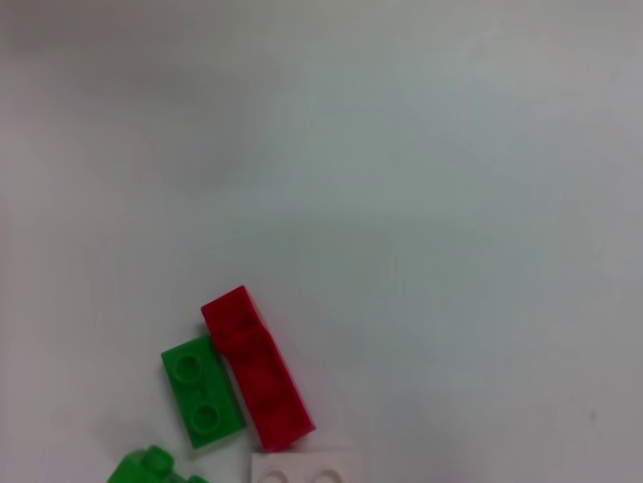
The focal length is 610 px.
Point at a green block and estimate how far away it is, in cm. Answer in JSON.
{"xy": [202, 393], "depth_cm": 18.1}
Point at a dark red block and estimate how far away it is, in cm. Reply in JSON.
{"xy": [256, 382], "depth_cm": 18.2}
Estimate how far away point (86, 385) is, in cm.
19.3
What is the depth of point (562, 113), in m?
0.200
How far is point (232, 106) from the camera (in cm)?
20.5
